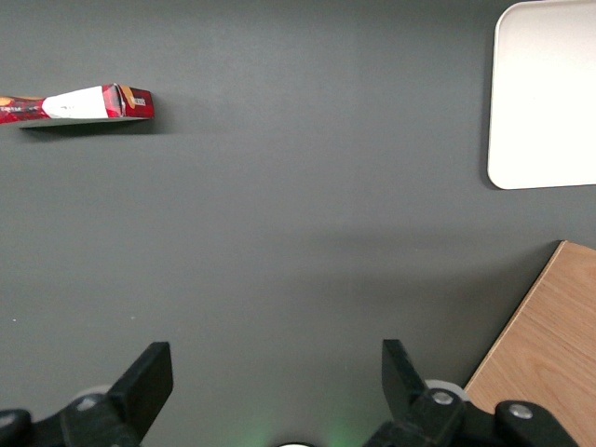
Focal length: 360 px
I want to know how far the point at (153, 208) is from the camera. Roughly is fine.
589 mm.
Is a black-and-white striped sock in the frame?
No.
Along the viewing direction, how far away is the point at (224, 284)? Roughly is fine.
620 mm.
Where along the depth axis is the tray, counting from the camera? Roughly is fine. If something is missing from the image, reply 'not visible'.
539 mm.
